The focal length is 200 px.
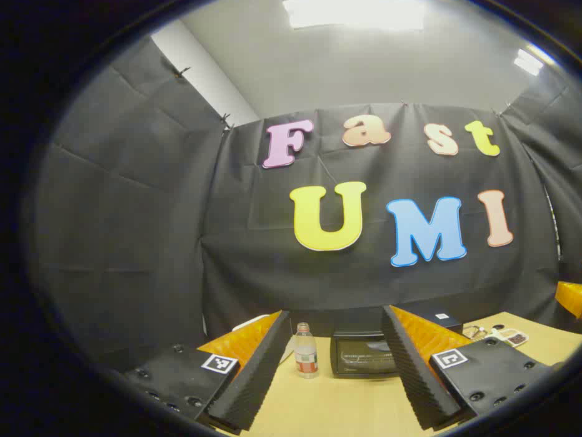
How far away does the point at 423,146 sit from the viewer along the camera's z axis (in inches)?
32.39

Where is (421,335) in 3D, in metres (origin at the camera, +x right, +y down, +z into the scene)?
(0.070, 0.077, 0.077)

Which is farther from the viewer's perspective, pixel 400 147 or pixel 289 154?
pixel 289 154

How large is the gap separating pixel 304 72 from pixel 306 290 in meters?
2.512

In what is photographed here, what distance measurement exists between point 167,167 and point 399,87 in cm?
249.0

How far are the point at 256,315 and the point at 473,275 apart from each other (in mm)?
1041

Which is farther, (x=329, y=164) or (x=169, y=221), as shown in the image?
(x=329, y=164)

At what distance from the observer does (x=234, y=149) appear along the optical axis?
47.08 inches

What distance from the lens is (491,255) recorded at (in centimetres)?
54.9

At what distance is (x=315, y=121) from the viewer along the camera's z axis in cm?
110.2

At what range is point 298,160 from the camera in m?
1.028

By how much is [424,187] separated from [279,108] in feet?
7.772

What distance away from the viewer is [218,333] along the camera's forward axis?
89.0cm

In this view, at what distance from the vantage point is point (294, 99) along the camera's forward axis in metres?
2.193

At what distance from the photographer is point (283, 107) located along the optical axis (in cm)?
234.4

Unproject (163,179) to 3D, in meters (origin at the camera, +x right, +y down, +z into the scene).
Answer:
(-0.603, -0.199, 0.775)

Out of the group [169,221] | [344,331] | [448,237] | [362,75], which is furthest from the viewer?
[362,75]

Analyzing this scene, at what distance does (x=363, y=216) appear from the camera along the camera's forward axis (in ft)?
2.701

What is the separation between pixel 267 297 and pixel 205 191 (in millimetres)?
704

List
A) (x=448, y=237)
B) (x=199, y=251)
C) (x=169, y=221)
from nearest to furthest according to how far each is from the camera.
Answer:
(x=448, y=237)
(x=169, y=221)
(x=199, y=251)

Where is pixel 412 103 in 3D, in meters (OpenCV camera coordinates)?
(0.753, -0.887, 0.930)

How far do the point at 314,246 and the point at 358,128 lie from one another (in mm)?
784

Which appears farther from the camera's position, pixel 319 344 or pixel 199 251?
pixel 199 251
